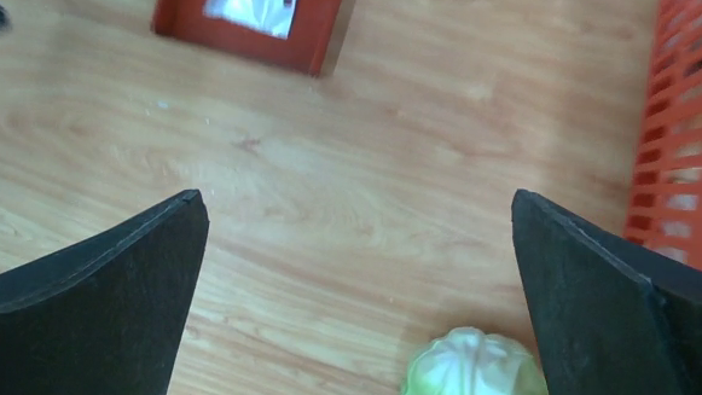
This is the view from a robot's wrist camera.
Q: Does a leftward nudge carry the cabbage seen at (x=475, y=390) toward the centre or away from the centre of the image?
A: Toward the centre.
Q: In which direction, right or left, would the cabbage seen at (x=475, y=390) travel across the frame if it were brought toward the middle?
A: Left.
